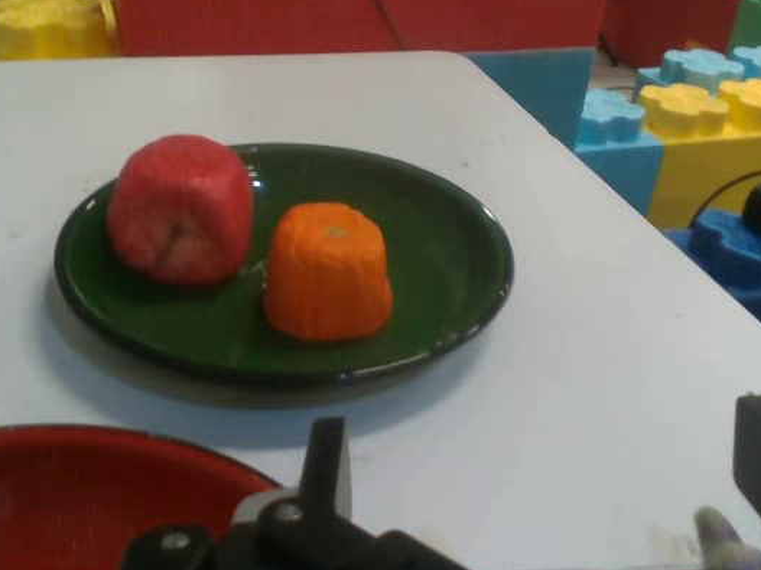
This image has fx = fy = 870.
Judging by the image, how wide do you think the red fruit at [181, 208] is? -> It measures about 2.7 in.
